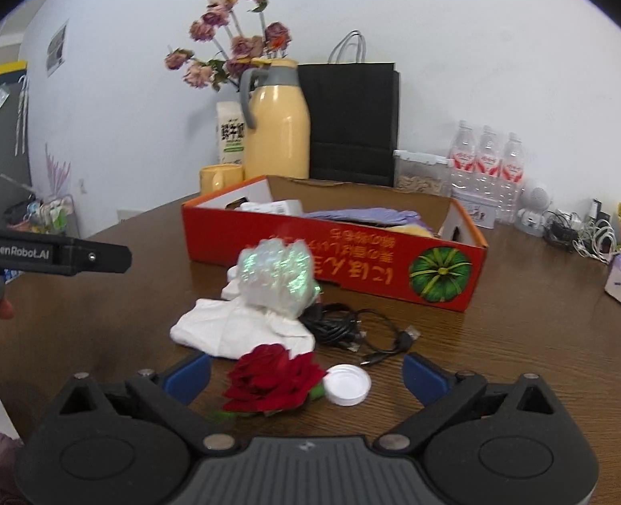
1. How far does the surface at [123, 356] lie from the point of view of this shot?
7.7 inches
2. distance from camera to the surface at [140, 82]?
36.8 inches
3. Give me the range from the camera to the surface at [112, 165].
45.4 inches
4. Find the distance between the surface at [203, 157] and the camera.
37.3 inches
